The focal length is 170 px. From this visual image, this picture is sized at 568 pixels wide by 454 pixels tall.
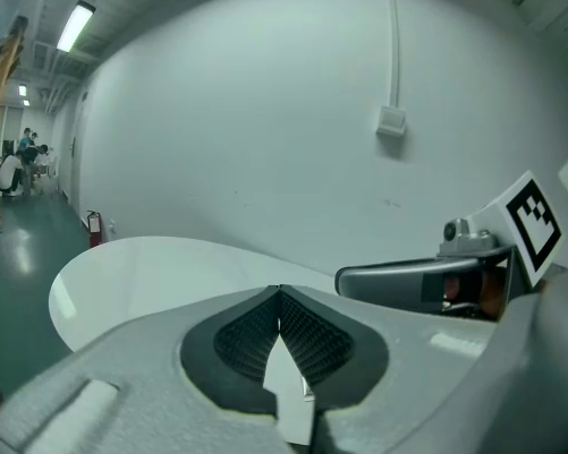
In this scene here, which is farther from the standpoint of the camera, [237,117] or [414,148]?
[237,117]

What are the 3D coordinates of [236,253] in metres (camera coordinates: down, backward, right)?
(0.104, -0.656, -0.184)

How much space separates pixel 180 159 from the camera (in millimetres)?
745

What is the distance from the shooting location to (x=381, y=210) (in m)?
0.544

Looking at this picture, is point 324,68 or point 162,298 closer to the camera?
point 162,298

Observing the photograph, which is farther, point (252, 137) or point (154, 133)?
point (154, 133)

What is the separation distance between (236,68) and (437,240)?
3.608 feet

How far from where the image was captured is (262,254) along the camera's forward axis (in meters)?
0.706

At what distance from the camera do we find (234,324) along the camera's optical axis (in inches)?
2.80

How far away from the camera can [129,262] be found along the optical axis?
1.358ft

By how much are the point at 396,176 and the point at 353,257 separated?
12.85 inches

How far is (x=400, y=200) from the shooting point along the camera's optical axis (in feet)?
1.699

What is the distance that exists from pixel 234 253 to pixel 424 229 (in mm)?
709

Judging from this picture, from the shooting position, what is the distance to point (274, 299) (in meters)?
0.107

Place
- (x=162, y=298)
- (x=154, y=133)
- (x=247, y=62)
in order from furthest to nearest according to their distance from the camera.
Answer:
(x=154, y=133)
(x=247, y=62)
(x=162, y=298)

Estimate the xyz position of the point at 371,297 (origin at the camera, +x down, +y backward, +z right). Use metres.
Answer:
(0.051, -0.112, 0.061)

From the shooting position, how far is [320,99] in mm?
511

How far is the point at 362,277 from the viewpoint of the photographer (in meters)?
0.119

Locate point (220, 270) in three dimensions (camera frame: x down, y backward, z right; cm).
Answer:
(14.2, -53.2, -20.2)

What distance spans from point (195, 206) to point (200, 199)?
4.6 cm

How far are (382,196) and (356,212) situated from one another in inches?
4.17

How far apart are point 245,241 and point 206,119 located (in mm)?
596

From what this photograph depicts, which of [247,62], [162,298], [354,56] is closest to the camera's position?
[162,298]
